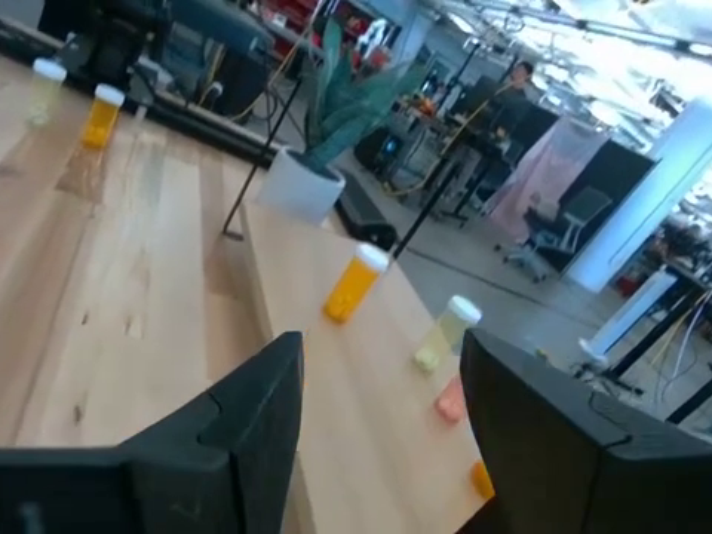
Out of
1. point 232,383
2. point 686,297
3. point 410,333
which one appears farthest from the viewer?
point 686,297

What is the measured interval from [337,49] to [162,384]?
0.45 m

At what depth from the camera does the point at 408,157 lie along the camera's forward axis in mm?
4665

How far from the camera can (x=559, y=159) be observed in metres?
4.53

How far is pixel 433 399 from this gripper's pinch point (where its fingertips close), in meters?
0.26

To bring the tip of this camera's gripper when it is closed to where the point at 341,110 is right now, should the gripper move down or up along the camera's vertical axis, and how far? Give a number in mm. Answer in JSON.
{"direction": "up", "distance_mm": 206}

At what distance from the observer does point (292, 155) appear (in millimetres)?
623

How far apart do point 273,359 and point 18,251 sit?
0.32 metres

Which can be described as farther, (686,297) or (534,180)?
(534,180)

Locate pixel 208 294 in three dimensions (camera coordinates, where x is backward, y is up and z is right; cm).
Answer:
(-39.5, -2.3, -12.4)

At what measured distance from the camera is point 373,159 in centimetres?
477.4

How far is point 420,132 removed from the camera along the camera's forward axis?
15.094 ft

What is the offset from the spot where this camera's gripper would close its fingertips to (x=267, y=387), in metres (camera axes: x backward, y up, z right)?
(0.035, 0.000, -0.020)

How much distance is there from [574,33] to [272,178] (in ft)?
16.21

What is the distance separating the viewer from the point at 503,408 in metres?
0.08

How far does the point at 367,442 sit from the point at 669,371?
362.4cm

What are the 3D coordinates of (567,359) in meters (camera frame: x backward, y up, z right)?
(-3.276, -0.630, 1.432)

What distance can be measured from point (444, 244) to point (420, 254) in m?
0.65

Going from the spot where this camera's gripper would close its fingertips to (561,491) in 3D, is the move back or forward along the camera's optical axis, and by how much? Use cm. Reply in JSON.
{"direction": "back", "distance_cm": 4.2}

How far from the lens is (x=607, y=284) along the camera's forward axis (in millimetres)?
4660

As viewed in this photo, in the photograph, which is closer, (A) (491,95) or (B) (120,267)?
(B) (120,267)

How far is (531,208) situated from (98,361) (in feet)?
15.70

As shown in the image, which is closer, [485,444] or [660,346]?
[485,444]

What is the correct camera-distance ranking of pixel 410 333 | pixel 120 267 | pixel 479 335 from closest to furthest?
1. pixel 479 335
2. pixel 120 267
3. pixel 410 333

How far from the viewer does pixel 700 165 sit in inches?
159.70

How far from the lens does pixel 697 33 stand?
4105 millimetres

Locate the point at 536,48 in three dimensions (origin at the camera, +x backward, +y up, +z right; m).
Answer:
(-4.668, 2.119, 1.740)
